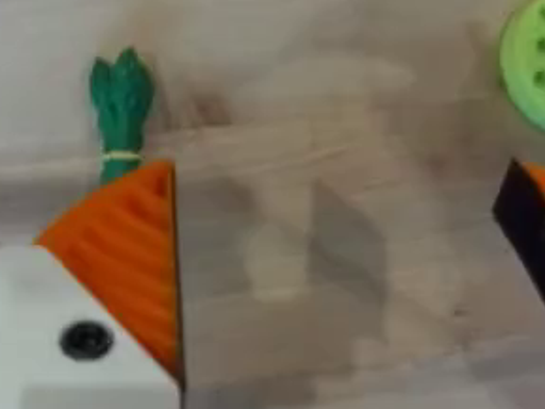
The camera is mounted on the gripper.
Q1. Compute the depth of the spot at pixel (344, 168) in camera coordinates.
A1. around 39.8 cm

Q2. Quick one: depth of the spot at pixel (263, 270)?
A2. around 37.4 cm

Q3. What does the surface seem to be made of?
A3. It seems to be made of wood, or something with a wood-like finish.

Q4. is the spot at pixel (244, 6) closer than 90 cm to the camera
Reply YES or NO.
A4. YES

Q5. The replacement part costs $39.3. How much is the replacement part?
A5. $39.3

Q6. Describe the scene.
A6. A gripper with orange ribbed fingers is held over a pale, wood-look surface. A dark green bundle with a light band around it lies near the left finger. Part of a bright green round object with holes shows at the top right.

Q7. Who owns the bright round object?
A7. The photo can't show who owns it.

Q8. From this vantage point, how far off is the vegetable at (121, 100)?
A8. around 35.2 cm

